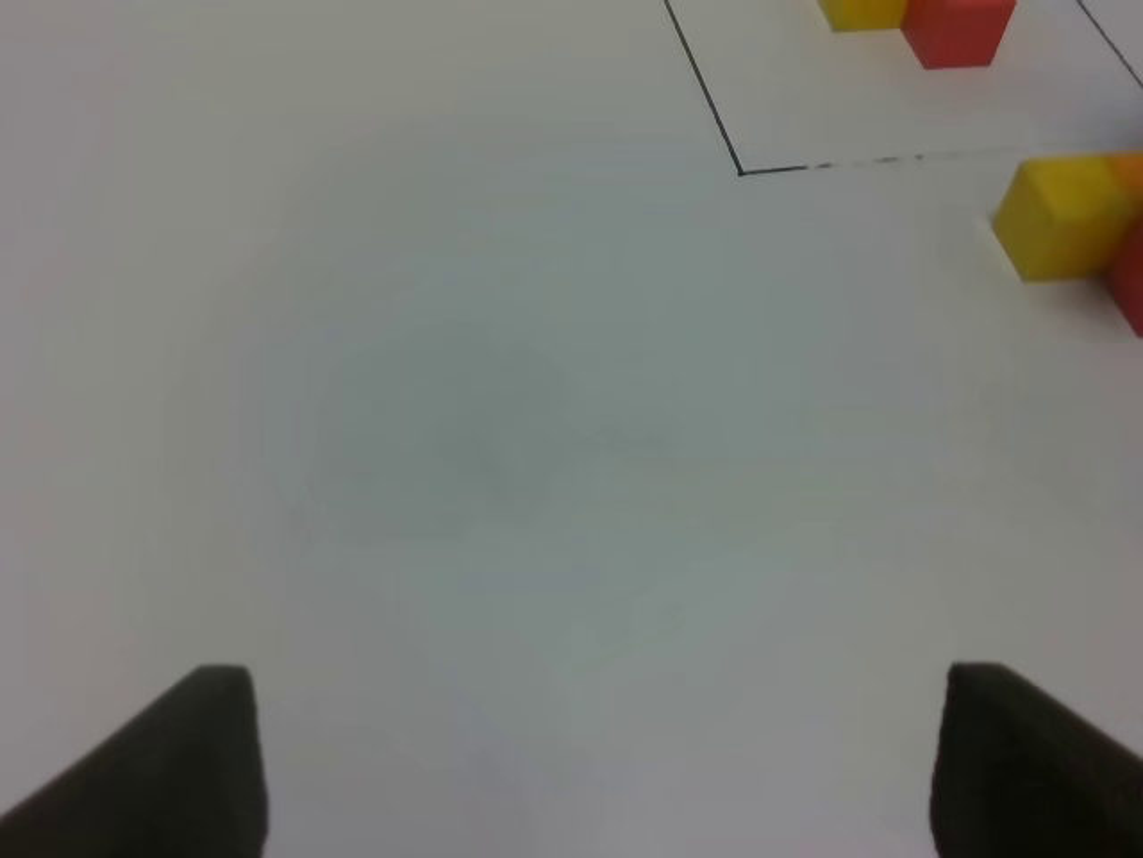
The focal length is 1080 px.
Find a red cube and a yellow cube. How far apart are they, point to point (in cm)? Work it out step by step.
Red cube: at (954, 34), depth ≈ 59.2 cm
Yellow cube: at (1065, 215), depth ≈ 47.8 cm
Offset in the image plane ≈ 11.9 cm
Depth offset = 59.2 - 47.8 = 11.4 cm
Straight-line distance = √(offset in the image plane² + depth offset²) = √(11.9² + 11.4²) = 16.5 cm
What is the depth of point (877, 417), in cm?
45.4
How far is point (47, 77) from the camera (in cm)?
57.2
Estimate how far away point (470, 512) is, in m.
0.419
